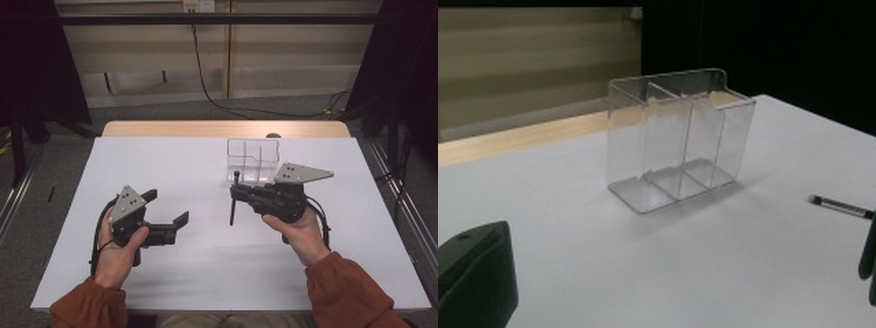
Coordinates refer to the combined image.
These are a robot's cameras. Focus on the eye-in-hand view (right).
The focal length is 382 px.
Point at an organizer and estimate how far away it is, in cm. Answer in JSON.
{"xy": [679, 136], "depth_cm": 30.6}
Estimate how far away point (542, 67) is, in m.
1.511
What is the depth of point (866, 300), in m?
0.271
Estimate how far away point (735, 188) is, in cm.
38.2
